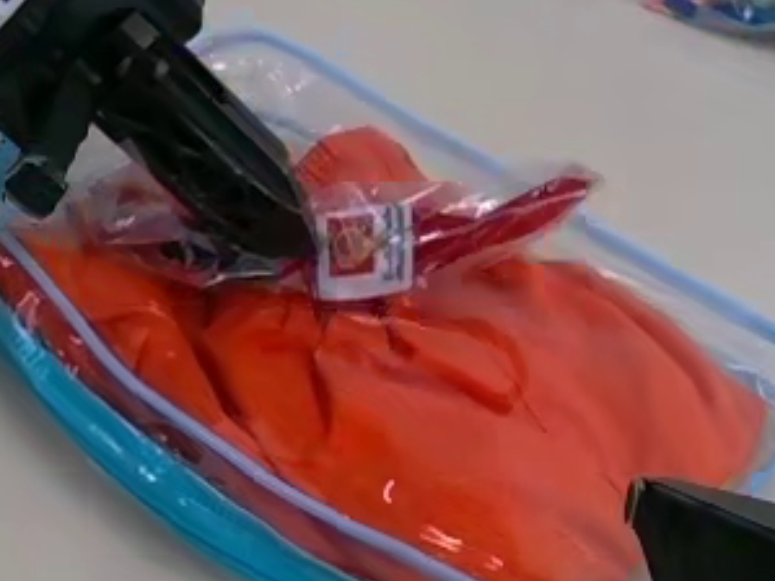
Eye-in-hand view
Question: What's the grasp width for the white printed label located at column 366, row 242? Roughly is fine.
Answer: 3 cm.

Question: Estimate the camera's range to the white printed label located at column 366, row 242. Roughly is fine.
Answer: 29 cm.

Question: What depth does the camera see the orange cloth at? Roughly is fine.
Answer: 27 cm.

